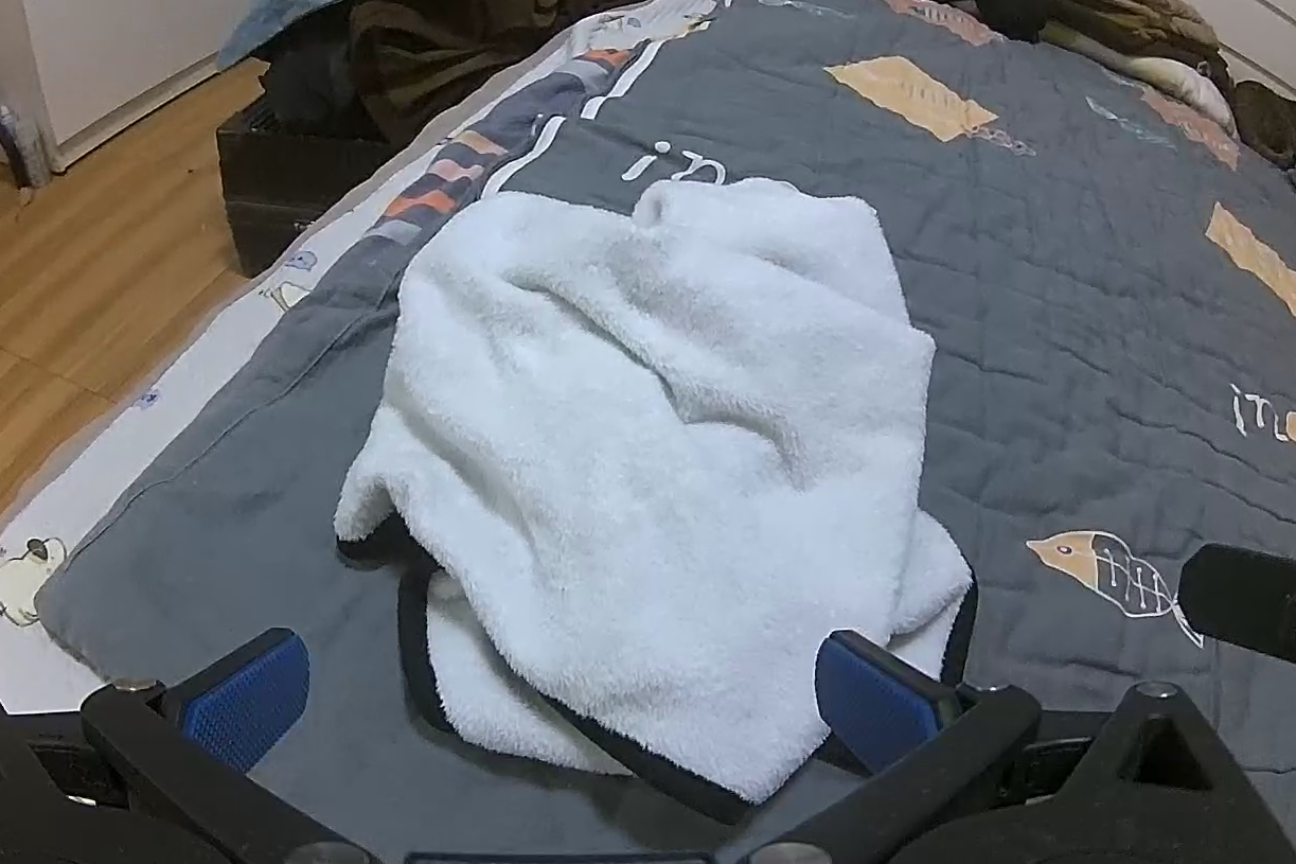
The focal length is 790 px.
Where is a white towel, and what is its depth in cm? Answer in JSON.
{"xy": [648, 435], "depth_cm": 29.2}
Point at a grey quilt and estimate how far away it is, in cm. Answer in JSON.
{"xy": [1160, 368], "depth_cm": 50.2}
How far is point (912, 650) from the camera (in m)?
0.318
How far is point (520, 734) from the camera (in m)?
0.273
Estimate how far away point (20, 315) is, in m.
1.147
